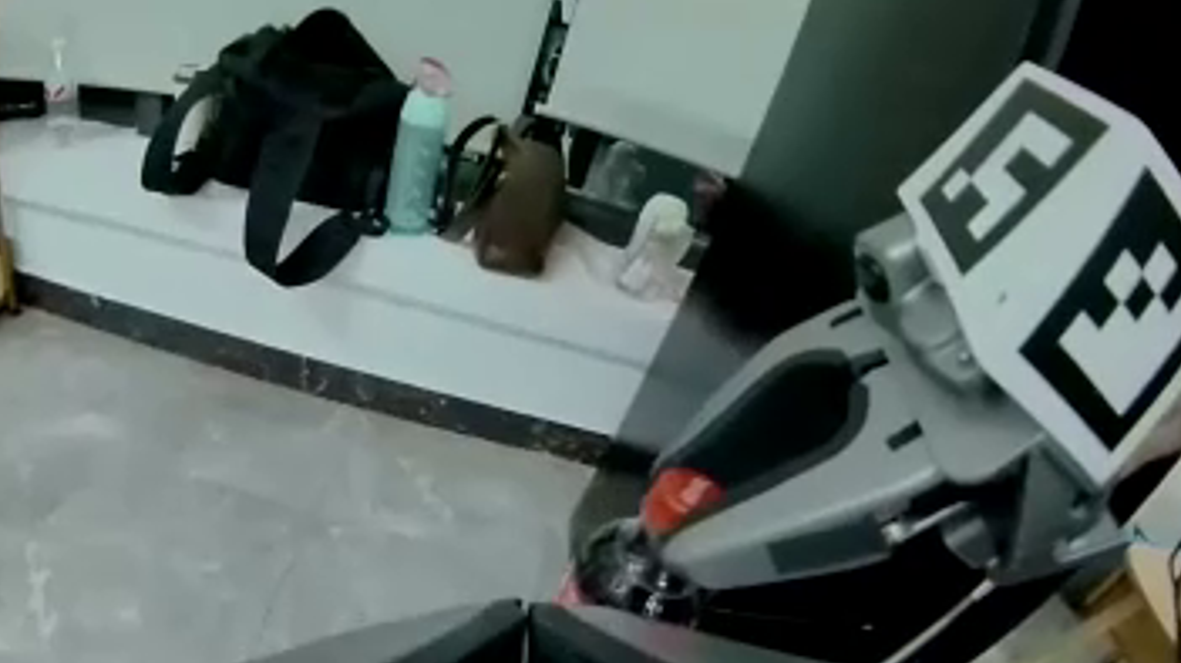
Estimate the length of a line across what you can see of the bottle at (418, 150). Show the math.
Actual size ≈ 28.9 cm
Edges: (404, 233), (435, 61)
Size in the image = √((435 − 404)² + (233 − 61)²) = 175 px
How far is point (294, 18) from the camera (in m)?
0.834
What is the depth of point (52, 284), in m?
0.925
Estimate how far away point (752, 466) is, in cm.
20.2
